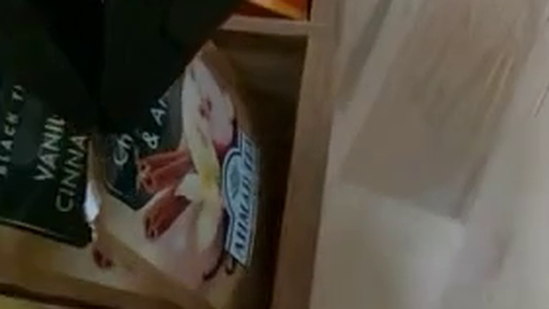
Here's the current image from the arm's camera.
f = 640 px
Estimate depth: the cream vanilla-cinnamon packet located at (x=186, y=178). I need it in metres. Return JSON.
{"result_m": 0.122}
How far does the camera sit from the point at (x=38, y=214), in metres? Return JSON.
{"result_m": 0.111}
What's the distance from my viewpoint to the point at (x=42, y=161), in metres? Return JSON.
{"result_m": 0.113}
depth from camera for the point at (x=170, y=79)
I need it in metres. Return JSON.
{"result_m": 0.083}
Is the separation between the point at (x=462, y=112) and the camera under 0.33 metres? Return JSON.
{"result": true}
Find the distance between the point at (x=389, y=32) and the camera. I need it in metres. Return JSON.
{"result_m": 0.213}
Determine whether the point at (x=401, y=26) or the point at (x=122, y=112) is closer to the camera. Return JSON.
{"result": "point at (x=122, y=112)"}
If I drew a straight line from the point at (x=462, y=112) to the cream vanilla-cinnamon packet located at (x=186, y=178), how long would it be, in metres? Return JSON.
{"result_m": 0.109}
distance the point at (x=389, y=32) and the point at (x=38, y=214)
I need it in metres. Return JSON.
{"result_m": 0.138}
